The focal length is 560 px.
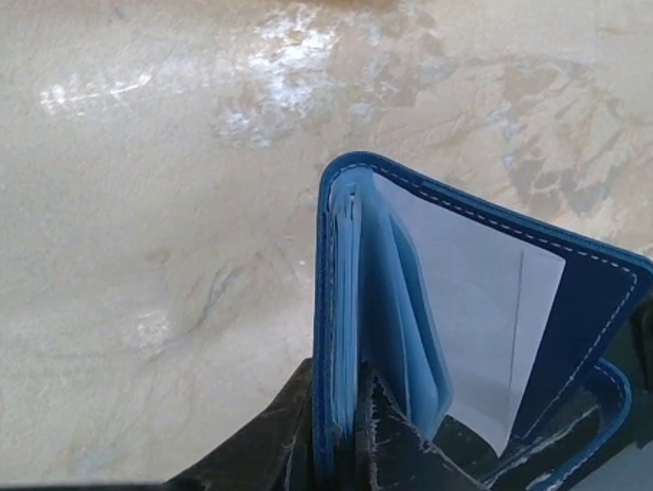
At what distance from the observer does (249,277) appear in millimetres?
264

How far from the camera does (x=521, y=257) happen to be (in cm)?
13.8

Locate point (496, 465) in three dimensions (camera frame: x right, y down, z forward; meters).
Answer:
(0.108, 0.140, 0.341)

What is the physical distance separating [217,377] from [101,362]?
0.051 m

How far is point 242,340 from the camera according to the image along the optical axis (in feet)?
0.875

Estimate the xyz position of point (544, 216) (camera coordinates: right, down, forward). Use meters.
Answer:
(0.133, -0.018, 0.335)

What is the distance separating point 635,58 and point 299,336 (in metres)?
0.274

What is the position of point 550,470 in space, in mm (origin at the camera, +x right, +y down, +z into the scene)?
(151, 152, 360)

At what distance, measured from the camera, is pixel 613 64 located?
338 millimetres

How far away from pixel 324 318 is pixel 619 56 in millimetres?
321

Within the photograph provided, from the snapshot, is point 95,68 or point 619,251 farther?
point 95,68

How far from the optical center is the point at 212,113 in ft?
0.809

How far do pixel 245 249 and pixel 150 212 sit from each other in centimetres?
4.4

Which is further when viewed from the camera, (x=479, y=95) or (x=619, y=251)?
(x=479, y=95)

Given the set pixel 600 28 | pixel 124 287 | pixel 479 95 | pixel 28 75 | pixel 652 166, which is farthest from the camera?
pixel 652 166

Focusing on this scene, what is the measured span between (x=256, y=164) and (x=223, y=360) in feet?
0.301

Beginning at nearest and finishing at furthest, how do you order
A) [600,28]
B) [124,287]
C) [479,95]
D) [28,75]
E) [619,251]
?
[619,251] → [28,75] → [124,287] → [479,95] → [600,28]

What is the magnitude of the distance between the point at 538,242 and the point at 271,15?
171mm

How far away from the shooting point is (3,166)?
0.219 metres

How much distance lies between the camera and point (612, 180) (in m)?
0.354

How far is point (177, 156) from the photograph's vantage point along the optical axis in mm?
244

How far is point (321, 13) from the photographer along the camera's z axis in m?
0.260

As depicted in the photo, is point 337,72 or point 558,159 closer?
point 337,72
